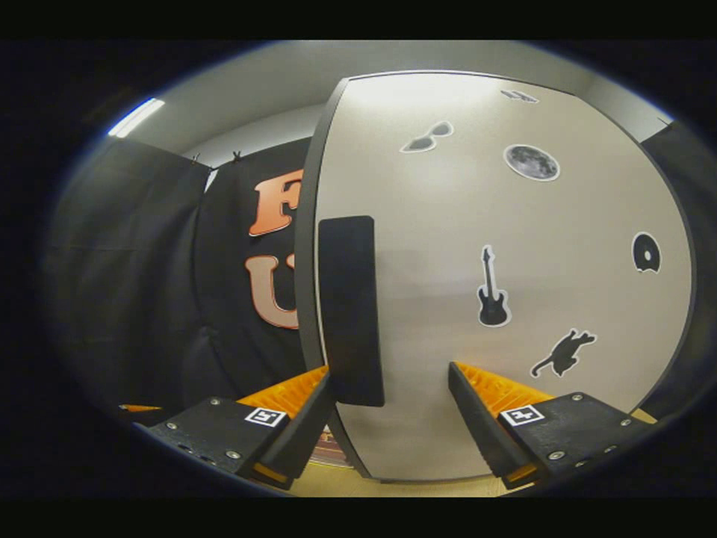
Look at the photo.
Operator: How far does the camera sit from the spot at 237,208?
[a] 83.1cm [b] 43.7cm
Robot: [a] 83.1cm
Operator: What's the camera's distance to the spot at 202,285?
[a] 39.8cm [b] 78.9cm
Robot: [b] 78.9cm
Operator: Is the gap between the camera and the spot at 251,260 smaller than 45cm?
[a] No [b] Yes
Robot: [a] No
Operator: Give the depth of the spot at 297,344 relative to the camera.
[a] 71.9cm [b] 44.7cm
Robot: [a] 71.9cm
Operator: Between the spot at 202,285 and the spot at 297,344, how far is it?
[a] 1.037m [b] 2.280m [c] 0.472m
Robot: [c] 0.472m
